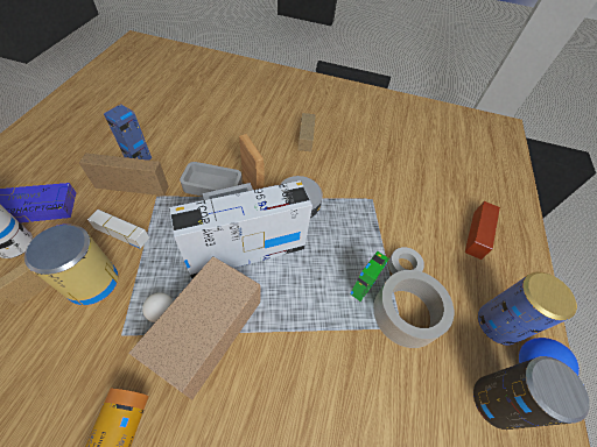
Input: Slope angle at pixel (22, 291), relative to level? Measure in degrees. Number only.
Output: 90
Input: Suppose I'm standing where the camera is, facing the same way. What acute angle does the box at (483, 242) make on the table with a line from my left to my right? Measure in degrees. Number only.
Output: 63
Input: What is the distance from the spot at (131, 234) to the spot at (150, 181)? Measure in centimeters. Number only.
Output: 10.5
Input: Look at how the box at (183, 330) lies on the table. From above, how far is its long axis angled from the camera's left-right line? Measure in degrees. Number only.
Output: 60
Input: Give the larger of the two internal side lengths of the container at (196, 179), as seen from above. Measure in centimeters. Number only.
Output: 9.2
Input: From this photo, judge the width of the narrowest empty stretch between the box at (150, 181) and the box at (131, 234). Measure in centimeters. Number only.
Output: 6.3
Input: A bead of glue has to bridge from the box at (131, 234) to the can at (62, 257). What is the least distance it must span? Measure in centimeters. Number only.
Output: 4.1
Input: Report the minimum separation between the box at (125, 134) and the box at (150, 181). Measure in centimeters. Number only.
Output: 3.8
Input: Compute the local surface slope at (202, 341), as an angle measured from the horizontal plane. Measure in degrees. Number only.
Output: 0
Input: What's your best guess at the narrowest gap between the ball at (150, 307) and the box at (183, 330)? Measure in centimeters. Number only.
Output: 1.1
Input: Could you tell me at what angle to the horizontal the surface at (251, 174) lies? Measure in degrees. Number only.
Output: 90
